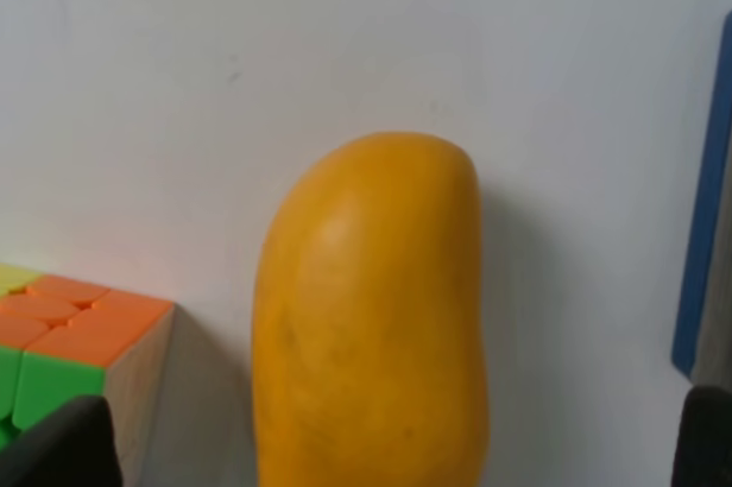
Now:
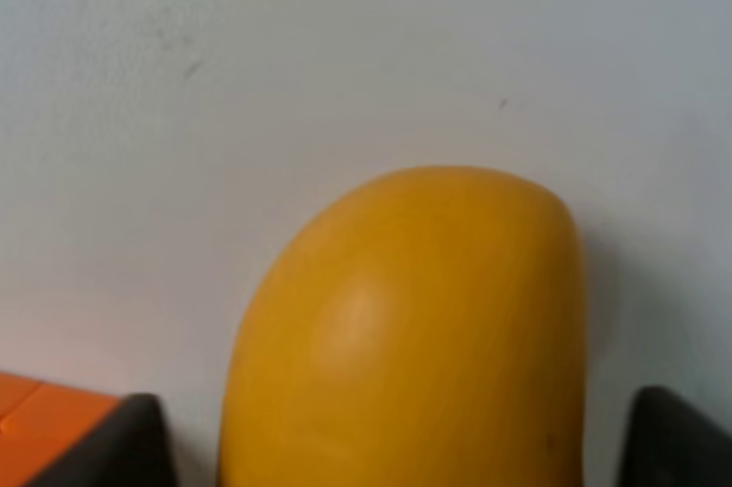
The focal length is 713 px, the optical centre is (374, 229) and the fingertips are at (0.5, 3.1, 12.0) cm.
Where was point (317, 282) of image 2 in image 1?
[320, 193]
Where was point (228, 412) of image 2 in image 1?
[262, 275]
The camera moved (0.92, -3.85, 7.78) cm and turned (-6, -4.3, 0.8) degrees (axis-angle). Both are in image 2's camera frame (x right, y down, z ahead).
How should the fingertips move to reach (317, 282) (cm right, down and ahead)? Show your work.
In image 1: (320, 193)
Lens distortion: small
Without the rotation = (320, 193) rotated by (6, 4.3, -0.8) degrees = (372, 118)
Shift in y = 118 − 282 = -164 px
Pixels from centre = 118 − 229 = -111 px
Depth = (focal length × move down − pixels from centre × move ahead) ÷ shift = (713 × (-3.85) − (-111) × 7.78) ÷ (-164) = (-2745.05 − (-863.58)) ÷ (-164) = -1881.47 ÷ (-164) = 11.5 cm
Right of the camera = (x − centre x) × depth ÷ focal length = (317 − 374) × 11.5 ÷ 713 = -0.9 cm
Down from the camera = (y − centre y) × depth ÷ focal length = (282 − 229) × 11.5 ÷ 713 = 0.9 cm
From the fingertips = (right, down, depth) − fingertips = (-0.9, 0.9, 11.5) − (0.5, 3.1, 12.0) = (-1.4, -2.2, -0.5) cm
If I closed now, would that point be between the fingertips? no
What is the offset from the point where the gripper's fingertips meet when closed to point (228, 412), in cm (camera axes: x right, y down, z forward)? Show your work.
In image 1: (262, 275)
Lens distortion: small
Without the rotation = (262, 275) rotated by (6, 4.3, -0.8) degrees = (317, 201)
Shift in y = 201 − 412 = -211 px
Pixels from centre = 201 − 229 = -28 px
Depth = (focal length × move down − pixels from centre × move ahead) ÷ shift = (713 × (-3.85) − (-28) × 7.78) ÷ (-211) = (-2745.05 − (-217.84)) ÷ (-211) = -2527.21 ÷ (-211) = 12.0 cm
Right of the camera = (x − centre x) × depth ÷ focal length = (228 − 374) × 12.0 ÷ 713 = -2.5 cm
Down from the camera = (y − centre y) × depth ÷ focal length = (412 − 229) × 12.0 ÷ 713 = 3.1 cm
From the fingertips = (right, down, depth) − fingertips = (-2.5, 3.1, 12.0) − (0.5, 3.1, 12.0) = (-3.0, 0.0, 0.0) cm
If I closed now, would that point be between the fingertips? maybe
